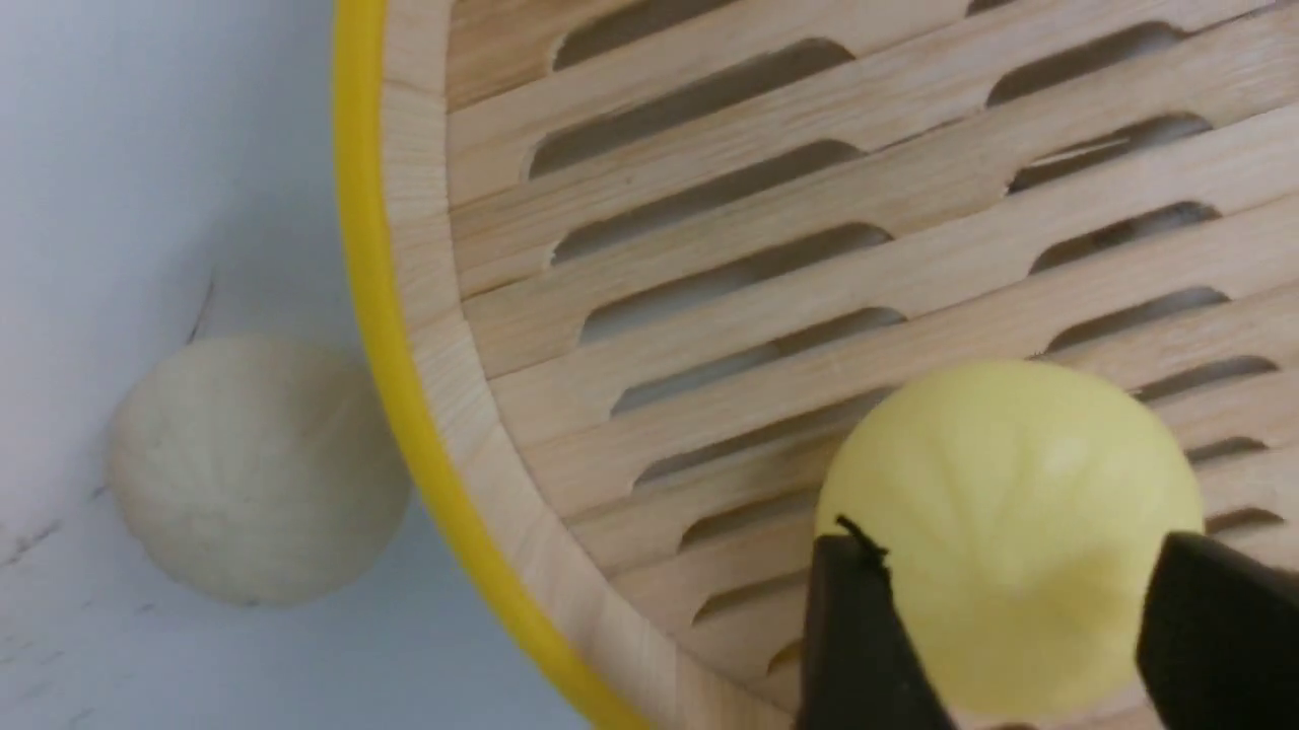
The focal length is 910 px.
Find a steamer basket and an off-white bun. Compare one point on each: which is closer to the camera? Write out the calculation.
Steamer basket: pixel (714, 209), depth ≈ 14.2 cm
Off-white bun: pixel (259, 483), depth ≈ 18.1 cm
Depths: 14.2 < 18.1
Closer: steamer basket
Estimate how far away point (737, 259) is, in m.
0.141
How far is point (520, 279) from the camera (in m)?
0.142
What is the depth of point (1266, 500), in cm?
15.0
